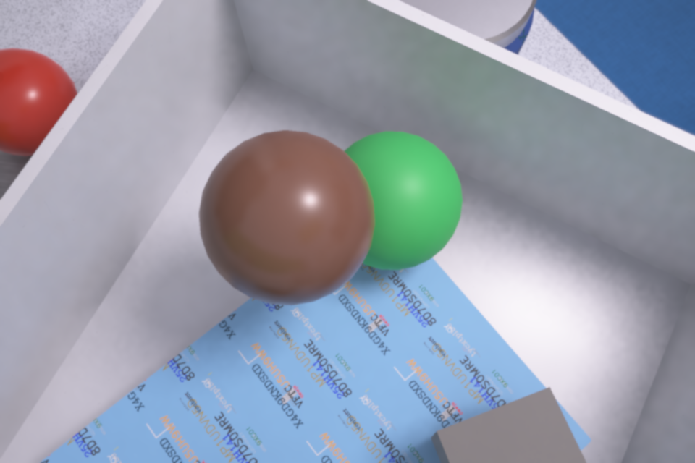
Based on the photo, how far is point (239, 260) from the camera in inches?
8.45

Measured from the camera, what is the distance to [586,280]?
34.2 centimetres

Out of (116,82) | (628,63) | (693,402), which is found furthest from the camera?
(628,63)

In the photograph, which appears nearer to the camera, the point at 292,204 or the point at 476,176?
the point at 292,204

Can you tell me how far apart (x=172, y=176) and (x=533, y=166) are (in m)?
0.198

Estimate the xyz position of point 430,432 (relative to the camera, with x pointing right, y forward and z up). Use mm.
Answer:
(41, 295, -98)

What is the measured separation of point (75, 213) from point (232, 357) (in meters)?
0.101

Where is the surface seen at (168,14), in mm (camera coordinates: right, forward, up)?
(-78, 263, 95)

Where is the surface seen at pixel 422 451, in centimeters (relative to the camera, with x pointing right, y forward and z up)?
(3.6, 29.3, -10.7)

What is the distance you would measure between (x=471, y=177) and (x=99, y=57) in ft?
0.804

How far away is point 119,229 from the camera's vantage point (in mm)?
315

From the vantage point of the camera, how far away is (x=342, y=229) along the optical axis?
21.5 cm

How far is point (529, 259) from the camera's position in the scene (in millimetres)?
345

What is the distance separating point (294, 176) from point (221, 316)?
0.151m

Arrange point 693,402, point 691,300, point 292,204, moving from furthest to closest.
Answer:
1. point 691,300
2. point 693,402
3. point 292,204

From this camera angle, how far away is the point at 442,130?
325 millimetres

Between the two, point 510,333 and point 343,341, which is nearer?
point 343,341

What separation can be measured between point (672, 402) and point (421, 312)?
0.130 meters

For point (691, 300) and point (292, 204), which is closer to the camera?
point (292, 204)

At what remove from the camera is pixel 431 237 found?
268 millimetres

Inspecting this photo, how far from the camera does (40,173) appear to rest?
0.771 feet

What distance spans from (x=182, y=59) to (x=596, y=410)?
0.280m

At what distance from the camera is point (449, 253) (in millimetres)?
346
